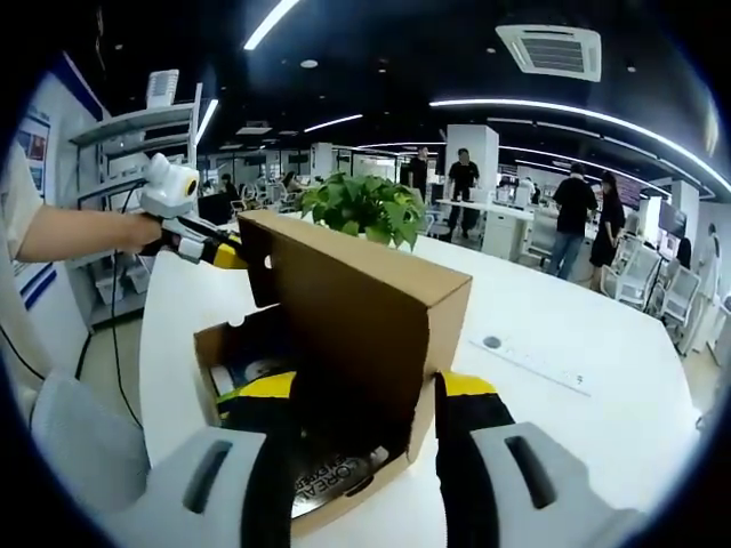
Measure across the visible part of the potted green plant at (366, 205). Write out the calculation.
True span ~ 33.7 cm
Edge pixels: (309, 189), (421, 222)
Span in the image = sqrt((421 - 309)**2 + (222 - 189)**2) = 117 px
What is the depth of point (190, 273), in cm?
68.8
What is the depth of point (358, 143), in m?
5.786
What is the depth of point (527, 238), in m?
2.738
